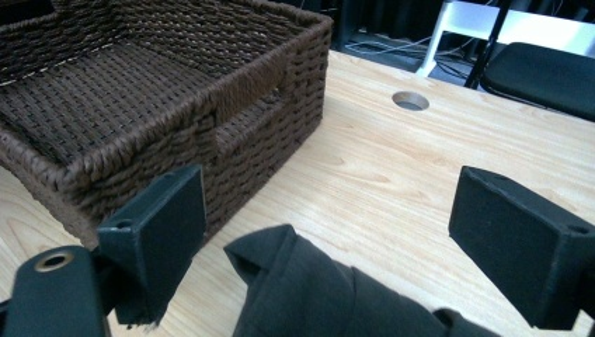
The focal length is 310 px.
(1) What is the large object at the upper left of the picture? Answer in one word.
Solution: Basket
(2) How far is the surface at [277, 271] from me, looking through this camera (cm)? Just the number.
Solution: 16.0
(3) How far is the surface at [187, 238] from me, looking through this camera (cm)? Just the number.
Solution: 8.2
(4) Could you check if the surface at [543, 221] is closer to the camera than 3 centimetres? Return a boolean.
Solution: False
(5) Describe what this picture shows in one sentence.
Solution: A robot gripper's two dark fingers are held over a light wooden table with a brown woven basket and a piece of dark fabric on it, and a black seat is in the background.
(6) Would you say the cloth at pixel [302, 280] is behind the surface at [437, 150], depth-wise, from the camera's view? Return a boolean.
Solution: False
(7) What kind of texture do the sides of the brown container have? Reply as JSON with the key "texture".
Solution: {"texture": "woven"}
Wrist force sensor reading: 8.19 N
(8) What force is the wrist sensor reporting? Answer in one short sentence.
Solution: The wrist sensor is reporting a force of 8.19 N.
